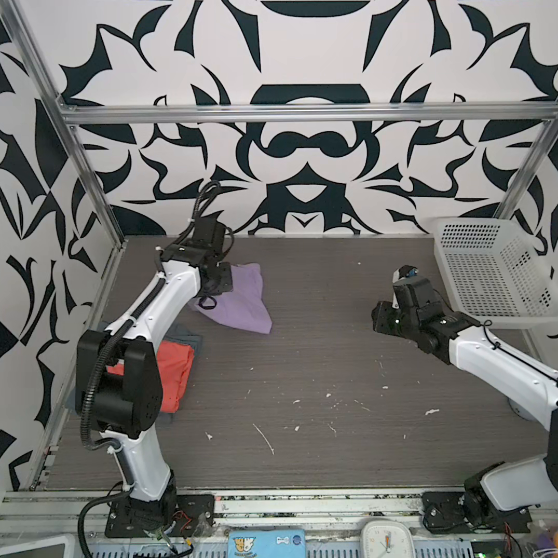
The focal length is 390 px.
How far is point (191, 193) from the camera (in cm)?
115.1
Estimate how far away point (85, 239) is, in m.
1.103
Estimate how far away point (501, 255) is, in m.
1.171
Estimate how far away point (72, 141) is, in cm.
99.5
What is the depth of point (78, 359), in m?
0.492
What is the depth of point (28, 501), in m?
0.778
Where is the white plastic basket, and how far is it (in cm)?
(493, 275), 113.9 cm
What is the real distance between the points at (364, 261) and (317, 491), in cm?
63.7
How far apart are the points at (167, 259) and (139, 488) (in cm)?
36.0
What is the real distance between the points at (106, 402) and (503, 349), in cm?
53.6
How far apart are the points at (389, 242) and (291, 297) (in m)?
0.391
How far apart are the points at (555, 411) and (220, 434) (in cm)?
63.9
